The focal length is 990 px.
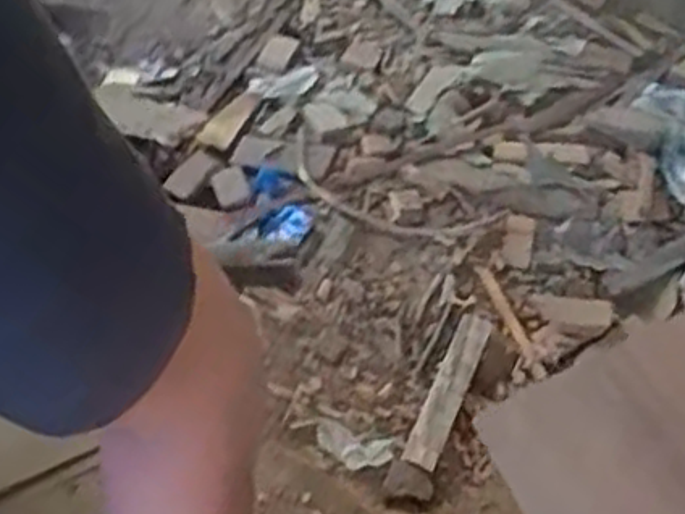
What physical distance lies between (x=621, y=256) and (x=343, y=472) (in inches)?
18.61

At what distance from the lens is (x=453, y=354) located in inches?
47.92

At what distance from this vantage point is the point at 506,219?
1.356 m

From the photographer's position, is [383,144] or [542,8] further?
[542,8]

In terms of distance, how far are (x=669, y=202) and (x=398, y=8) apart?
0.604m

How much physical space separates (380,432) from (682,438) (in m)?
0.802

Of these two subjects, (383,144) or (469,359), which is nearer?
(469,359)

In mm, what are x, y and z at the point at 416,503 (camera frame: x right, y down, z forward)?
(83, 273, 1109)

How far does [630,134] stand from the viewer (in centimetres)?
140.5

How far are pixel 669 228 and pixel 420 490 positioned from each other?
0.505 m

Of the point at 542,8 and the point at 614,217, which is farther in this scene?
the point at 542,8

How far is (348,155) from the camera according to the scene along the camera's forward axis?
1436 mm

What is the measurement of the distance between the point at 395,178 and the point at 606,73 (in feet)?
1.296

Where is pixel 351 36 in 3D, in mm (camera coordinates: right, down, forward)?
(16, -363, 1619)

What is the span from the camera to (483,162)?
4.630ft

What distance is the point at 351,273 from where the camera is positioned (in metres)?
1.297

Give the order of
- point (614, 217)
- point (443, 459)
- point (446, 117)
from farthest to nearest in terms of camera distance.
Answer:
point (446, 117)
point (614, 217)
point (443, 459)

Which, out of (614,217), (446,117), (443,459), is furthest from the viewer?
(446,117)

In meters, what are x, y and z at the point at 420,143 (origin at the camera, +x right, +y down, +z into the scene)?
(0.117, -0.168, 1.447)

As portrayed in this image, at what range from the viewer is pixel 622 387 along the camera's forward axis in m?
0.390

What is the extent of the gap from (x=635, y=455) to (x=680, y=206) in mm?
1036

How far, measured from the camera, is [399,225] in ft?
4.447

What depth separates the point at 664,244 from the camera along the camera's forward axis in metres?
1.310
